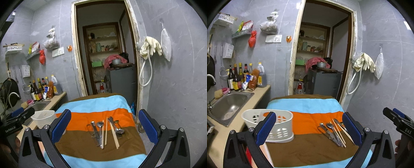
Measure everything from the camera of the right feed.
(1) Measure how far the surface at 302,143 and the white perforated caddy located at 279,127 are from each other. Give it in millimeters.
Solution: 129 millimeters.
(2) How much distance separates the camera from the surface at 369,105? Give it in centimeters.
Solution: 69.5 centimeters.
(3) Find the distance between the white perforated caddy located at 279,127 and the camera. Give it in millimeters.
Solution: 222 millimeters.
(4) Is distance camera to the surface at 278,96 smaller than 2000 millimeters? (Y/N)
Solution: Y.
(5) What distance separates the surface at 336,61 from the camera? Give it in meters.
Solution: 1.610 meters.
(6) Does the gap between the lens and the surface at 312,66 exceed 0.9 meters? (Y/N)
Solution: Y.
